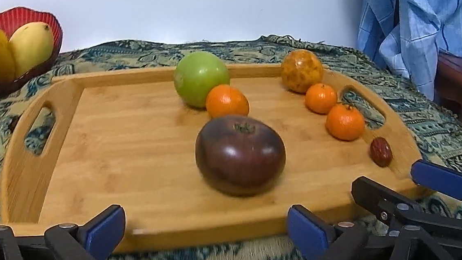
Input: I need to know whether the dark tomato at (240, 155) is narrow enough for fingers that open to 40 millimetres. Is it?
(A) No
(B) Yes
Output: A
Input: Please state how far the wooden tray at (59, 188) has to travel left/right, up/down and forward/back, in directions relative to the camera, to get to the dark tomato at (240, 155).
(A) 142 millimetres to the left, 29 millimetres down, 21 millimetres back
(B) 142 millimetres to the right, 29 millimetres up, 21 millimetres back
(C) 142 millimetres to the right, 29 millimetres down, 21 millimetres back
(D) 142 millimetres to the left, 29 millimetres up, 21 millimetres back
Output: B
